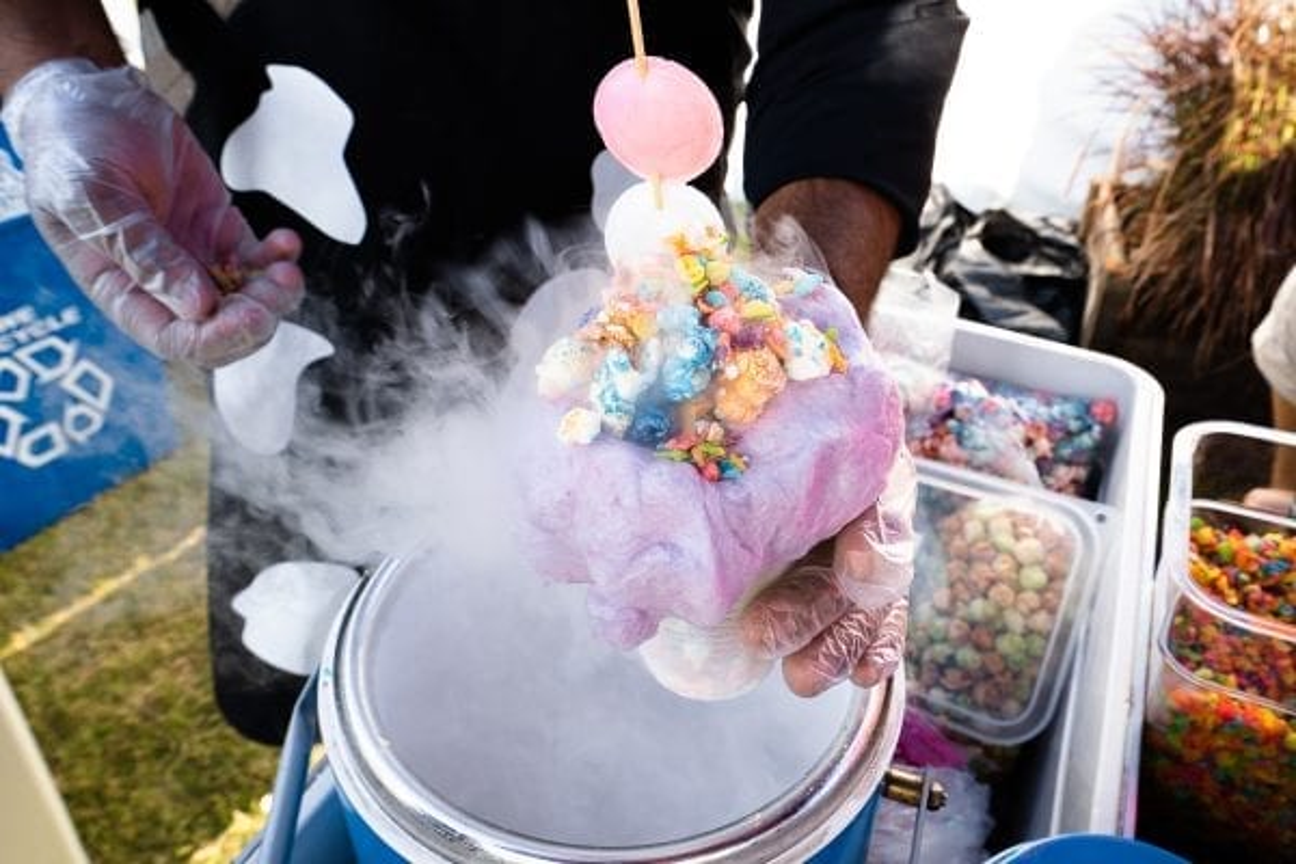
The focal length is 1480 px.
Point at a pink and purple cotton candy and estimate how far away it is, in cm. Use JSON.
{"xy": [696, 517], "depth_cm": 61.0}
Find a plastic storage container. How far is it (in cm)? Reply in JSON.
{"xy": [1119, 603], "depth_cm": 90.6}
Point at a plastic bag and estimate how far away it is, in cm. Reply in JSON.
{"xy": [1007, 266], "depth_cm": 158.5}
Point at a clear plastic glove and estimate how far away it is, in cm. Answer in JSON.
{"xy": [845, 599], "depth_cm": 66.9}
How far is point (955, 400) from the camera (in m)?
1.173
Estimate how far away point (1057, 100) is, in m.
1.847
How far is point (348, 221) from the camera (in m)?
0.938
